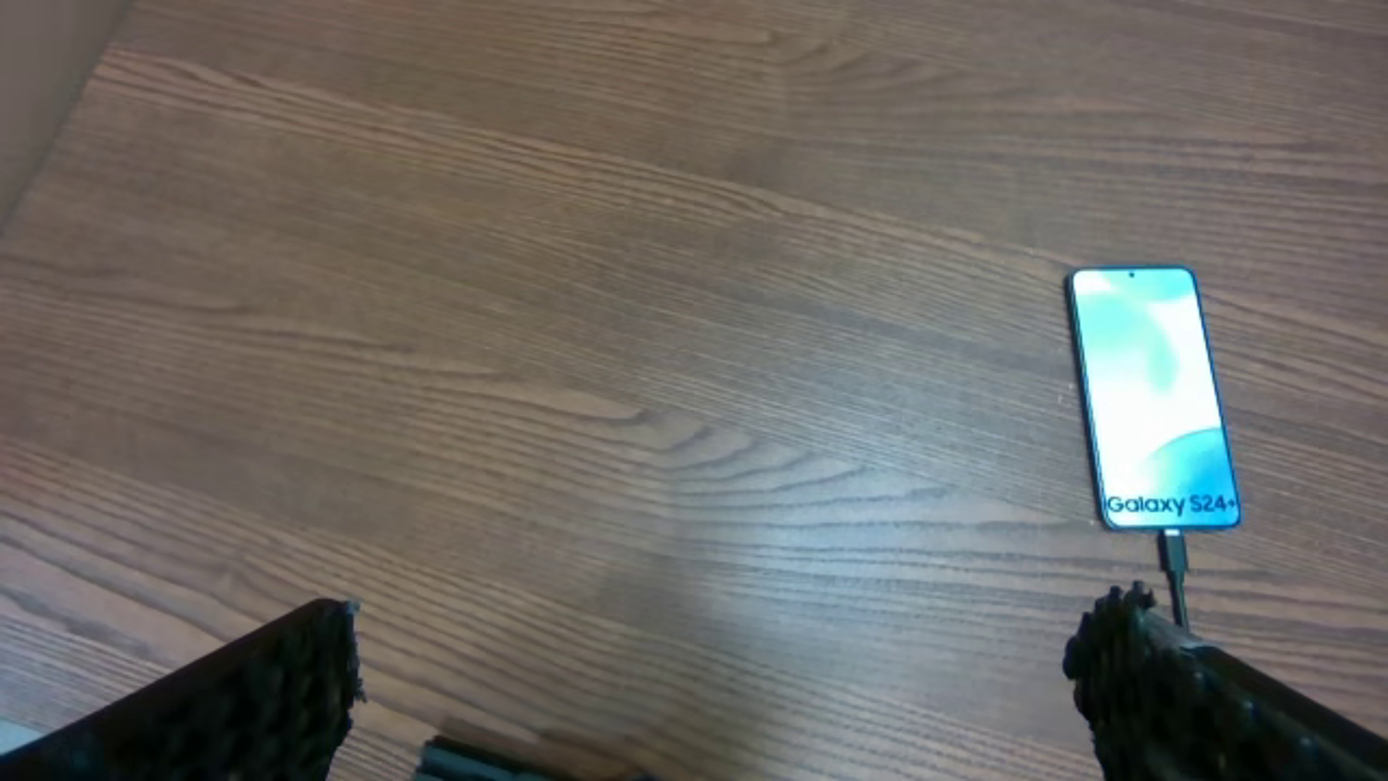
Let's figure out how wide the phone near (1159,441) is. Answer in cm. I'd estimate 7.9 cm.
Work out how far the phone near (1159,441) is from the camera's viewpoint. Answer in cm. 40.2 cm, roughly.
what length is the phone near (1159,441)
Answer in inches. It comes to about 6.1 in.
